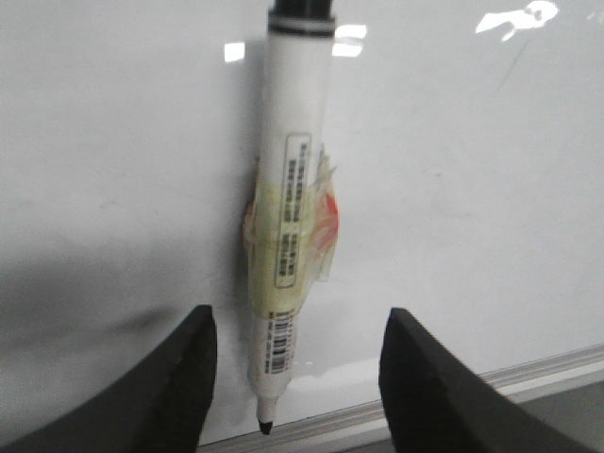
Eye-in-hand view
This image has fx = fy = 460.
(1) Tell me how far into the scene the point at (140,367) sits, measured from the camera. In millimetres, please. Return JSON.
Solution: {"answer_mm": 83}
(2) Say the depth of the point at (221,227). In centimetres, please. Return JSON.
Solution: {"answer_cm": 14.1}
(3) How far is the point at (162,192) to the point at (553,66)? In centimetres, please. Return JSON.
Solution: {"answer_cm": 12.2}
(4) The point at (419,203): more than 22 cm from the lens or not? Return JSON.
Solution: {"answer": false}
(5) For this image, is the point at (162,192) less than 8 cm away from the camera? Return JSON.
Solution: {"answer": false}
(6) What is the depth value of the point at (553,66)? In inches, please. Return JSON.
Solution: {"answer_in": 5.6}
